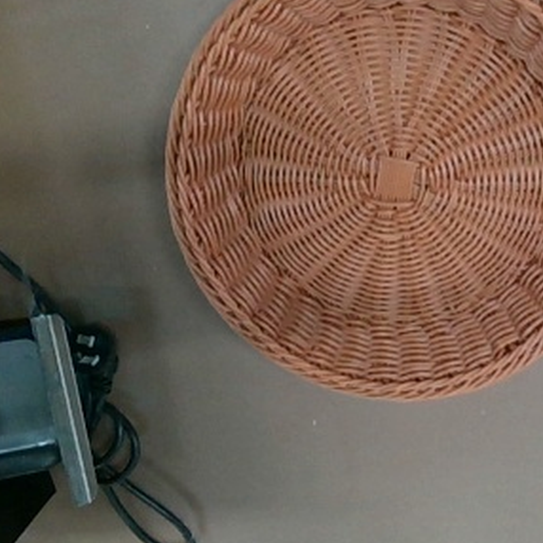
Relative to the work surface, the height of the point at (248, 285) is 3.8cm.
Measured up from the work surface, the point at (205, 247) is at 5.0cm.
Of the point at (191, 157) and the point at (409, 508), the point at (409, 508) is lower.
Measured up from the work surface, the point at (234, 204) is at 2.0cm.
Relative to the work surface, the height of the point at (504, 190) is 1.8cm.
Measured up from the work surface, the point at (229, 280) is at 4.7cm.
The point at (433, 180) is 1.9cm above the work surface.
